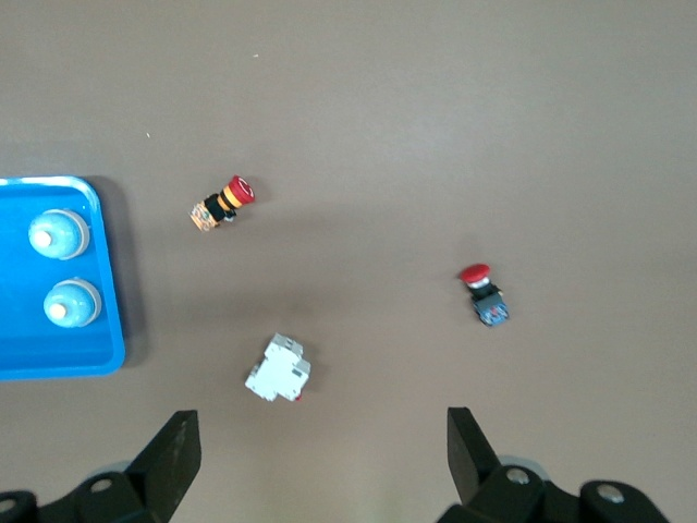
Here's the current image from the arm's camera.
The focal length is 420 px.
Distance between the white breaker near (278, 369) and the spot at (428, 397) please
~21.8 cm
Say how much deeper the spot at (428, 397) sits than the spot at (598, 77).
~9.2 cm
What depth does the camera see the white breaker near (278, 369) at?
~55.6 cm
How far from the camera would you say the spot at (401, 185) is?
~53.9 cm
